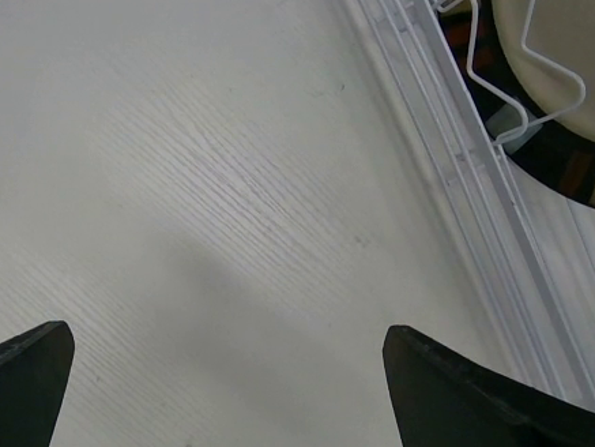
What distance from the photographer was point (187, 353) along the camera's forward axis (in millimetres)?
340

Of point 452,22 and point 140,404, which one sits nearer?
point 140,404

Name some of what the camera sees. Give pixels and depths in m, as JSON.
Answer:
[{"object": "counter", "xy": [199, 183], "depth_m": 0.344}]

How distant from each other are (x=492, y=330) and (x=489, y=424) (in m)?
0.313

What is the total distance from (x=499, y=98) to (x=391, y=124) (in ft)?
0.230

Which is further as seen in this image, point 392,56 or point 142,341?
point 392,56

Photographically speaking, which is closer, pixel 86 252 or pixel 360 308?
pixel 86 252

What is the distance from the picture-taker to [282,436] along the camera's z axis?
0.351 meters

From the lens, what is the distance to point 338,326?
1.178ft

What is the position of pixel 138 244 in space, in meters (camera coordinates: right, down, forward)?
(-0.103, 0.013, 0.336)

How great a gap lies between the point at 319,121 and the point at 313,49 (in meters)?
0.046

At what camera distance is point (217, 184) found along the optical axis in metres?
0.346

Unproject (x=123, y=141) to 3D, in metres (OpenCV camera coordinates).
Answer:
(-0.111, -0.052, 0.336)

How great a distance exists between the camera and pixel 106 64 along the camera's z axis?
0.335m

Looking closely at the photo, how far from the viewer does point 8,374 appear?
10.4cm

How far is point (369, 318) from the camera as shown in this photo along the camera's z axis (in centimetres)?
36.3

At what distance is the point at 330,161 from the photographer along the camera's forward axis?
36.0 cm

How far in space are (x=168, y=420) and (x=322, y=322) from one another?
0.122 m
